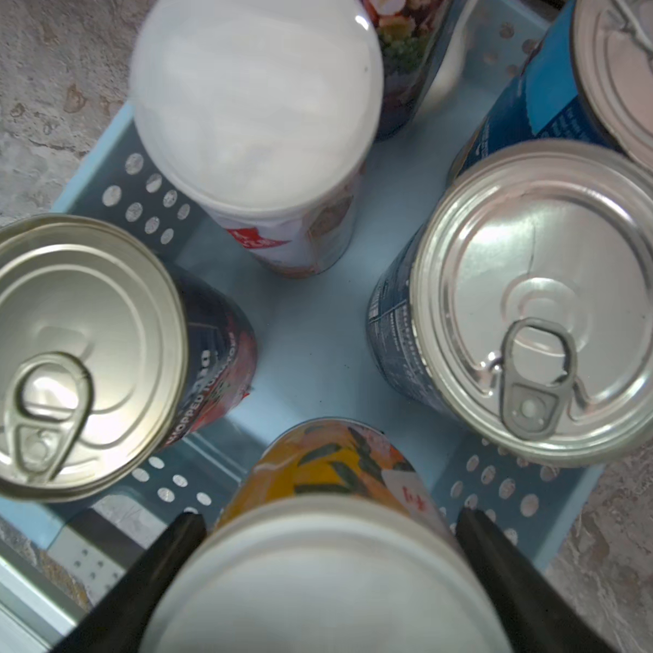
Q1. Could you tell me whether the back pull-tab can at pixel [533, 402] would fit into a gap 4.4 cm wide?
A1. yes

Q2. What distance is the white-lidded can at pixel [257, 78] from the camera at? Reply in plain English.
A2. Close to 9.6 cm.

